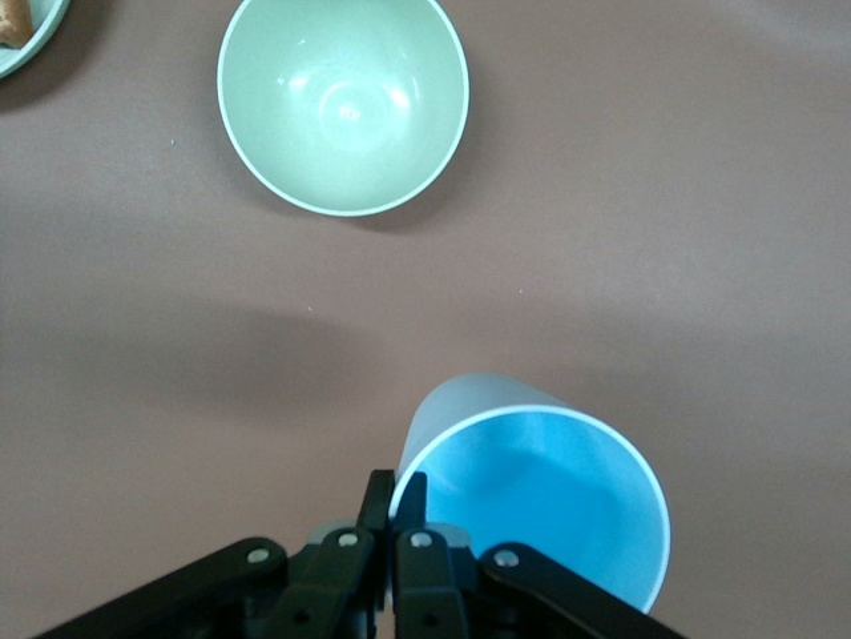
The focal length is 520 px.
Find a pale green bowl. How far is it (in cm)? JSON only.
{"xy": [343, 93], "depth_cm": 32.2}
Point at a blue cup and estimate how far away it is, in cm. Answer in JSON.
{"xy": [524, 469], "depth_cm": 20.7}
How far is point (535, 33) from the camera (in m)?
0.33
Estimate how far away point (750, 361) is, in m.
0.38
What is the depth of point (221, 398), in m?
0.35
